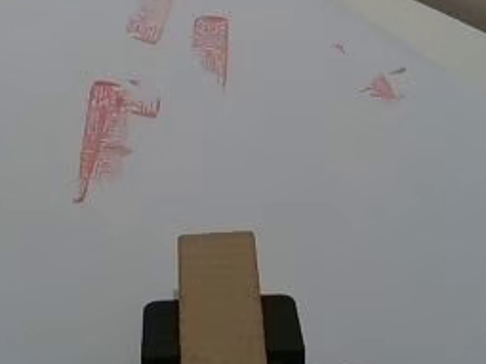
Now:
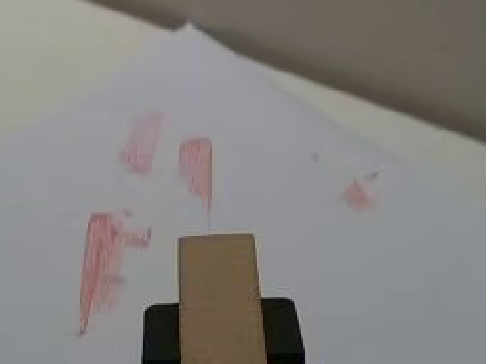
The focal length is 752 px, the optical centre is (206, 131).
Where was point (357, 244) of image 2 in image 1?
[382, 141]
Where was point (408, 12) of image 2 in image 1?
out of view
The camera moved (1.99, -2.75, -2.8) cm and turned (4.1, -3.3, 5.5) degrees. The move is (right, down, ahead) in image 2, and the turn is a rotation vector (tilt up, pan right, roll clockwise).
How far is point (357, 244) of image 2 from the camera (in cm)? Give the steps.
In image 1: (382, 141)
Lens distortion: small
Corrected for the turn = (382, 141) rotated by (-4.1, 3.3, -5.5) degrees = (432, 176)
Disparity in x = 432 - 357 = 75 px
Pixels from centre = 432 - 206 = 226 px
Depth = (focal length × move right - pixels from centre × move ahead) / disparity = (752 × 1.99 - 226 × (-2.8)) / 75 = (1496.48 - (-632.8)) / 75 = 2129.28 / 75 = 28.4 cm
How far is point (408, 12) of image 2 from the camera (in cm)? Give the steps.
In image 1: out of view, so can't triangulate
Estimated depth ≈ 30.9 cm
